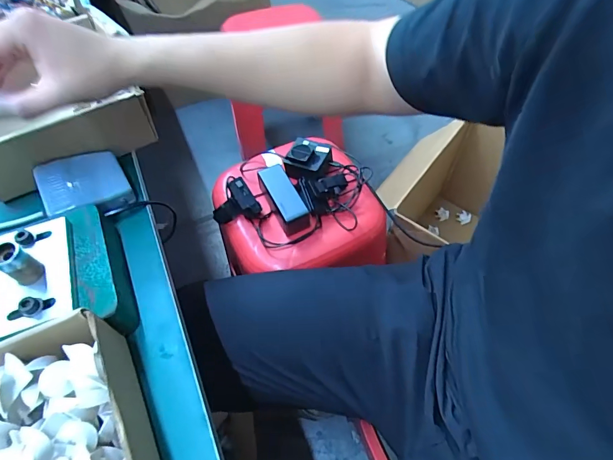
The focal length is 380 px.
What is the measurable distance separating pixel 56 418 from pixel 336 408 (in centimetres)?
35.0

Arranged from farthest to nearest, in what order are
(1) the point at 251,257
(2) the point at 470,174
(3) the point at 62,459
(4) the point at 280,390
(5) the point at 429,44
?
(2) the point at 470,174 > (1) the point at 251,257 > (4) the point at 280,390 > (5) the point at 429,44 > (3) the point at 62,459

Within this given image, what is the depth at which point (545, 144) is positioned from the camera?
243 mm

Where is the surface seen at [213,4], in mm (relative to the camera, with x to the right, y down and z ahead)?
(-326, -792, 1337)

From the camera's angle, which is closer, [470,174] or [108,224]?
[108,224]

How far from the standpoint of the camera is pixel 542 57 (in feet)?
0.72

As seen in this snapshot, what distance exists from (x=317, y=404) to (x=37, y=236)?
38.5cm

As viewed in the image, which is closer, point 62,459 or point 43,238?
point 62,459

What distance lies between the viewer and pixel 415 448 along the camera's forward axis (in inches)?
16.34

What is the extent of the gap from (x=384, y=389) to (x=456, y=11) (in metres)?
0.39

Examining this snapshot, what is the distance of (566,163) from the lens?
0.760ft

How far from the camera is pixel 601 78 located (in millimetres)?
197

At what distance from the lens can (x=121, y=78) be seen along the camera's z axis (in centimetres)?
36.8

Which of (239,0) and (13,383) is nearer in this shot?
(13,383)

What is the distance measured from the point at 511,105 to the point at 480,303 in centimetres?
18.7

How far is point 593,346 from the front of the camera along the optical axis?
24.5cm

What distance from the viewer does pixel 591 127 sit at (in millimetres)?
210

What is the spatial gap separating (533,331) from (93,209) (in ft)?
1.32

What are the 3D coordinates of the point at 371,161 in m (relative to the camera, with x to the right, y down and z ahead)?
(0.226, -0.239, 1.319)

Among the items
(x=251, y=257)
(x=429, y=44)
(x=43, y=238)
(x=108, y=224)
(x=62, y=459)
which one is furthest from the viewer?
(x=251, y=257)

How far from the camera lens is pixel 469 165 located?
3.756 ft

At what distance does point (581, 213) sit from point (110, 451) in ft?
1.12

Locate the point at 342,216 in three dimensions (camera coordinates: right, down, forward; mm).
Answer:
(68, -26, 727)
